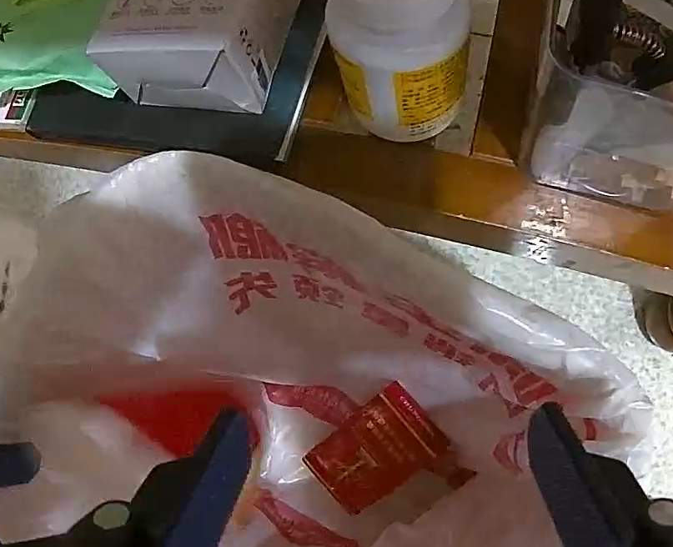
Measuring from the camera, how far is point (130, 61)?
0.559ft

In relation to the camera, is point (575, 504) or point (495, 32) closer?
point (575, 504)

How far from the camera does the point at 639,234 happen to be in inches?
7.41

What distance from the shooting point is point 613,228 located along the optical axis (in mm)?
190

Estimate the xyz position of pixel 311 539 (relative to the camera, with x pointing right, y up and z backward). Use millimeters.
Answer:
(-20, -169, -298)

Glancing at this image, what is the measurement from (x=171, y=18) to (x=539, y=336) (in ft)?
0.533

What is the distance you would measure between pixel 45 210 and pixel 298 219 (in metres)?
0.381

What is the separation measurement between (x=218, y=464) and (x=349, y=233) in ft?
0.270

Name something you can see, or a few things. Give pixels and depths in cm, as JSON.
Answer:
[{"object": "white bottle", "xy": [398, 29], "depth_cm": 13.8}, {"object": "wooden table", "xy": [603, 243], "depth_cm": 19.0}]

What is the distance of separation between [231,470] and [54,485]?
137 millimetres

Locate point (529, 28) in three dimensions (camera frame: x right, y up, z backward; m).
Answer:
(0.087, 0.116, -0.210)

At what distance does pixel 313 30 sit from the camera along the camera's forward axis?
0.679ft

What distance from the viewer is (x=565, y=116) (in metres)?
0.143

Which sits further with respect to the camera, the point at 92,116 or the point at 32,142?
the point at 32,142

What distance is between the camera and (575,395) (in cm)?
14.8

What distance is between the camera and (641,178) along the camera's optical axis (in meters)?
0.165

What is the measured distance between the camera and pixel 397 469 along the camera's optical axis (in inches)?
11.28

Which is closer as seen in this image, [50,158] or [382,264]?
[382,264]
